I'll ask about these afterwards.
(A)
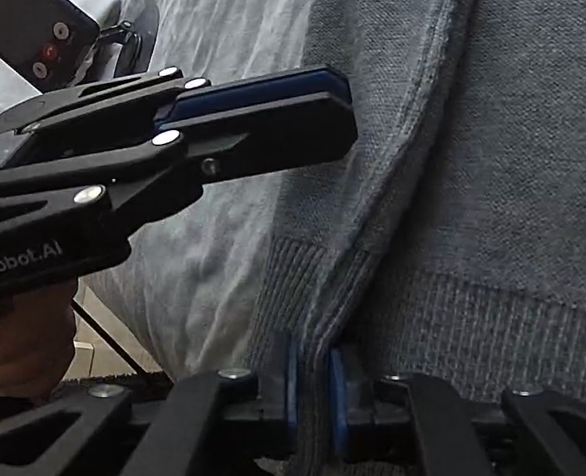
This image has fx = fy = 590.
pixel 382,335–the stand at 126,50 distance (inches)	13.9
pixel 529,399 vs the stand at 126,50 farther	stand at 126,50
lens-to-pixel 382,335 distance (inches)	6.2
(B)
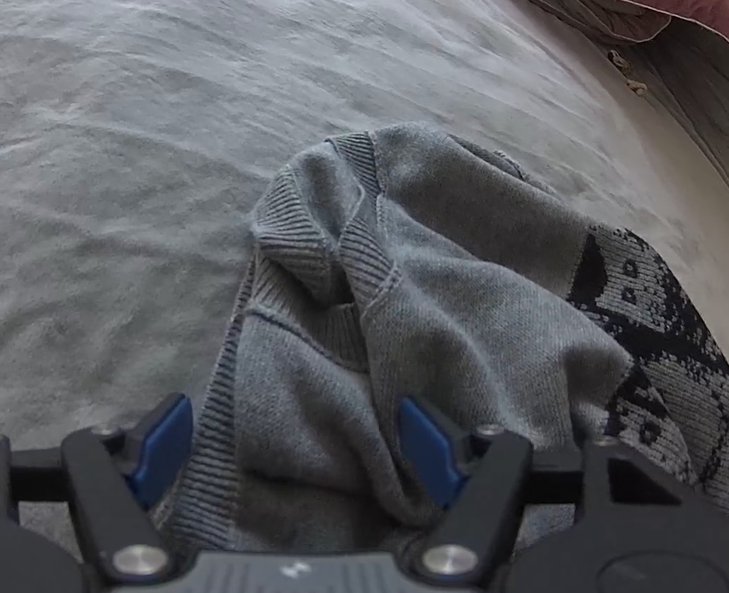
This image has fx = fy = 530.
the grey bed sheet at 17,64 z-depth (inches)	7.5
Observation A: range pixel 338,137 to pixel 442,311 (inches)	2.2
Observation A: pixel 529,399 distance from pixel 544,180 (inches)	2.3
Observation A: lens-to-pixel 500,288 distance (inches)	5.2
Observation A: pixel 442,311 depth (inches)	5.7
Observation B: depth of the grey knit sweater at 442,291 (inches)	7.5
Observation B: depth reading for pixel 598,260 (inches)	9.1
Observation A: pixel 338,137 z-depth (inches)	6.4
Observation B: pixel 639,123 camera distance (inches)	25.8
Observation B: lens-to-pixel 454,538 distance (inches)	2.7
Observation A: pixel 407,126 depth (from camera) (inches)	6.1
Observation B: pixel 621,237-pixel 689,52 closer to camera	pixel 621,237
